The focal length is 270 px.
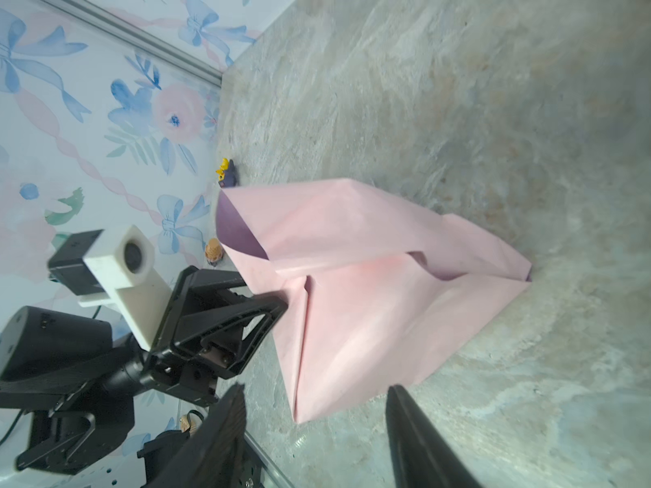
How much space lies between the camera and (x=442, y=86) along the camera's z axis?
27.6 cm

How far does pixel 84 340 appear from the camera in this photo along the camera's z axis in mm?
212

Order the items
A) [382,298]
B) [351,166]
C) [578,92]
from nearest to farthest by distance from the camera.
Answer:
1. [382,298]
2. [578,92]
3. [351,166]

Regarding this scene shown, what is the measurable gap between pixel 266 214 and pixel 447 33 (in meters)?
0.265

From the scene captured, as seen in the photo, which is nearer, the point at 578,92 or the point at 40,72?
the point at 578,92

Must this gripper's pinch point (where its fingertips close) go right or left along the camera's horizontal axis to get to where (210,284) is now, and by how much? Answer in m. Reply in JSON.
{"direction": "left", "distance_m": 0.094}

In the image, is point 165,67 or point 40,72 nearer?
point 40,72

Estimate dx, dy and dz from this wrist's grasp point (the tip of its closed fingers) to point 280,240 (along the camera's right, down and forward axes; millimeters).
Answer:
(-24, -52, 58)

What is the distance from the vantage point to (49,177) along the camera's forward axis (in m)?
0.533

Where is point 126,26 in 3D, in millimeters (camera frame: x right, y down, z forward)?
(-444, -452, 598)

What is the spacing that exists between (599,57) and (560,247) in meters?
0.126

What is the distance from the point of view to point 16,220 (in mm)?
502

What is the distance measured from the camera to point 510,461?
0.209 m

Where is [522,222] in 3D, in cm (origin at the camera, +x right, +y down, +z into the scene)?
(15.3, -1.5, 21.7)

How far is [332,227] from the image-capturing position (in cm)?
15.3

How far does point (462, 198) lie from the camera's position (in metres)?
0.251

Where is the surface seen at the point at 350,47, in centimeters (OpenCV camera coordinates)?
(3.4, -24.8, 37.2)

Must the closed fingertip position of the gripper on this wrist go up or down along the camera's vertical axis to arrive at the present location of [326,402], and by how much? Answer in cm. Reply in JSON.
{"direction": "down", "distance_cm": 4.5}

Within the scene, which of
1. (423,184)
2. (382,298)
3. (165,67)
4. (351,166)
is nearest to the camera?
(382,298)

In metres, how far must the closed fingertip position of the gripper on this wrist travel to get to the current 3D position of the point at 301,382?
0.098

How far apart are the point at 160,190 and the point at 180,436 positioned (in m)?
0.512

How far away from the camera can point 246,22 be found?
57.2 centimetres

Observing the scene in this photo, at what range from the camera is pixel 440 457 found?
64mm

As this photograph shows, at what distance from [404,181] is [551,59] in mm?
140

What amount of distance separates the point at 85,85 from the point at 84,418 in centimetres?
64.5

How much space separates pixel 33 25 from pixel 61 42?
0.139ft

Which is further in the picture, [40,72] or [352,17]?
[40,72]
